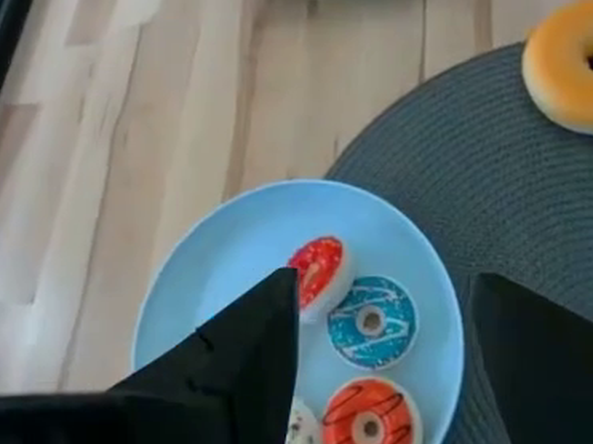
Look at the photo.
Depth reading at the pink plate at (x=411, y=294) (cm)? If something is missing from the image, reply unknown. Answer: unknown
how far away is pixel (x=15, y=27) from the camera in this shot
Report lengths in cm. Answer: Approximately 47.0 cm.
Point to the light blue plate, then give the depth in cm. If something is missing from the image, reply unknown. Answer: (x=222, y=256), 32.2 cm
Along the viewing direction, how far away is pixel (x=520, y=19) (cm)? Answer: Looks like 31.2 cm.
